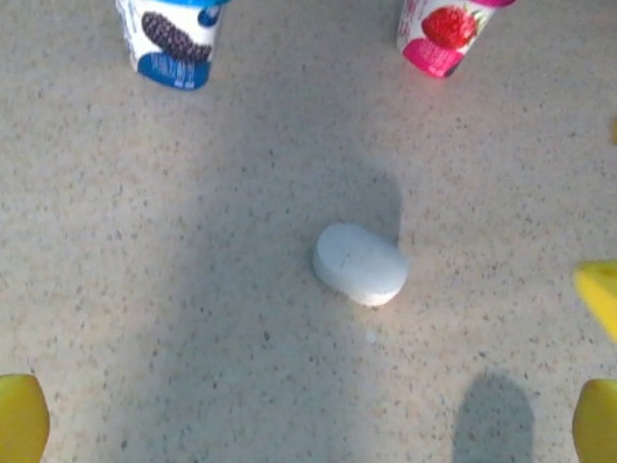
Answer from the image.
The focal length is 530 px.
[request] Which is further off, point x=440, y=437 or point x=587, y=72?
[reply] point x=587, y=72
[request] Depth to point x=448, y=116, please.
[reply] 45.1cm
[request] am i right that point x=131, y=430 is further from camera than point x=281, y=335
Write 1 for yes and 0 for no.
[reply] 0
[request] If you stretched a string from point x=448, y=116 straight to point x=480, y=78, how long would it be?
[reply] 6.9cm
[request] How far from point x=587, y=72 is point x=440, y=437?
[reply] 40.7cm
[request] How much distance lies between point x=281, y=335 and point x=131, y=430, point to point?
[reply] 9.7cm
